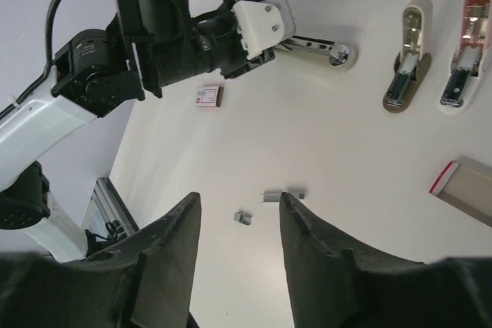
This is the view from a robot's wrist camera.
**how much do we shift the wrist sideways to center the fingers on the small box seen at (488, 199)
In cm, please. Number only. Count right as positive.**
22.4

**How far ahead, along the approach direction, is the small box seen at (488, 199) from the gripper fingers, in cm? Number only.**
5.8

